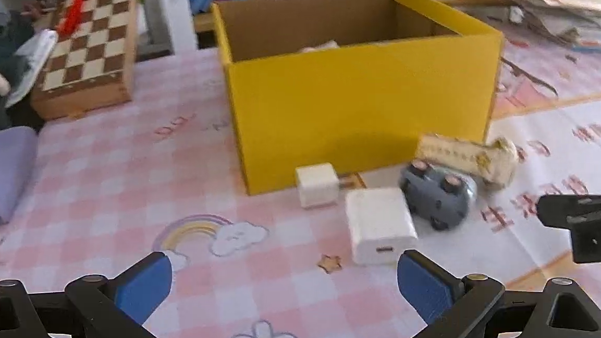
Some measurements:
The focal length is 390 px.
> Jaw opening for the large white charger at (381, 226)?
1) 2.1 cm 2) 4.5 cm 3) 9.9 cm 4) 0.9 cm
2
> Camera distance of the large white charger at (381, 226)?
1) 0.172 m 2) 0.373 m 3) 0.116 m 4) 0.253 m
4
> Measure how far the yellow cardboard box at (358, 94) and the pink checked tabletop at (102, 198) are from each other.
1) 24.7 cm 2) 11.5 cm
1
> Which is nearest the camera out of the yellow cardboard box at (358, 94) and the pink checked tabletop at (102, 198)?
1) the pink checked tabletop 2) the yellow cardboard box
2
